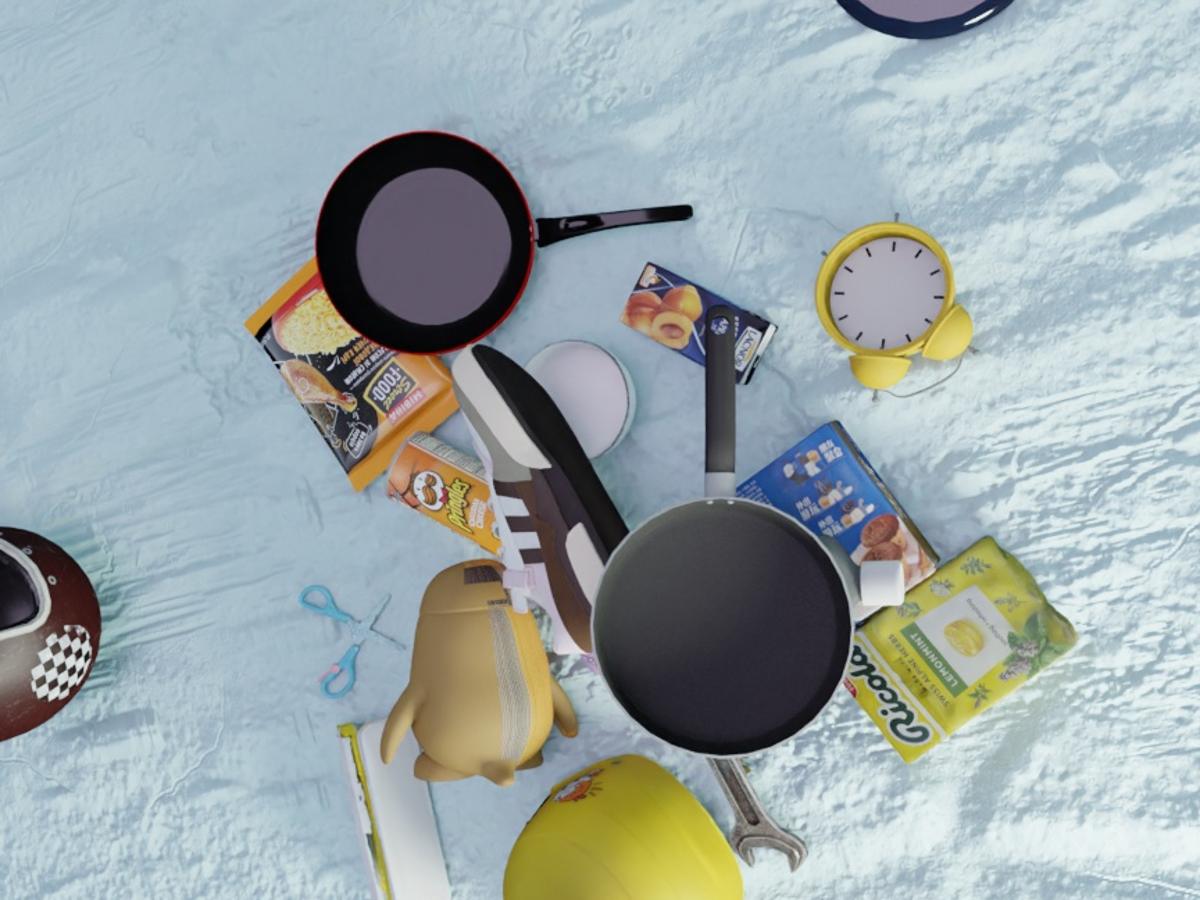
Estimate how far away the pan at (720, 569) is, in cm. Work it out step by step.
Edges: (732, 314), (594, 655)
True size ~ 29.3 cm
Size in the image = sqrt((732 - 594)**2 + (655 - 314)**2) = 368 px
Focal length ~ 1270 px
Depth = focal length * true size / size in the image = 1270 * 29.3 / 368 = 101.1 cm
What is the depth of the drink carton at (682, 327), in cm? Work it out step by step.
Edges: (631, 290), (762, 356)
True size ~ 13.2 cm
Size in the image = sqrt((762 - 631)**2 + (356 - 290)**2) = 147 px
Depth = focal length * true size / size in the image = 1270 * 13.2 / 147 = 114.0 cm
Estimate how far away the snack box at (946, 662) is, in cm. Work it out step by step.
Edges: (862, 709), (1037, 584)
True size ~ 18.3 cm
Size in the image = sqrt((1037 - 862)**2 + (709 - 584)**2) = 215 px
Depth = focal length * true size / size in the image = 1270 * 18.3 / 215 = 108.1 cm
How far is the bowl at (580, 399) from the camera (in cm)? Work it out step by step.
Edges: (549, 344), (618, 443)
True size ~ 11.2 cm
Size in the image = sqrt((618 - 549)**2 + (443 - 344)**2) = 121 px
Depth = focal length * true size / size in the image = 1270 * 11.2 / 121 = 117.6 cm
